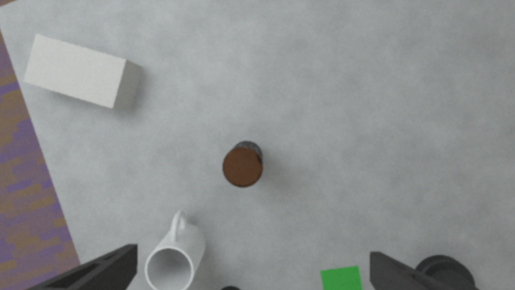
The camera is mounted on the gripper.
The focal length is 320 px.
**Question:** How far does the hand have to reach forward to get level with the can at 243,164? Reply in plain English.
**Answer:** Roughly 27.5 centimeters.

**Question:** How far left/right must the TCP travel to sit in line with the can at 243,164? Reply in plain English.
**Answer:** From here, 1.2 centimeters to the left.

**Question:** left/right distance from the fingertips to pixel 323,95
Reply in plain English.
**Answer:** Roughly 11.7 centimeters to the right.

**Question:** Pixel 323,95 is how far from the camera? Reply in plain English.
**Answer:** The camera is 54.1 centimeters from pixel 323,95.

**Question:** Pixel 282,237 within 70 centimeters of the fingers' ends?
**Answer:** Yep

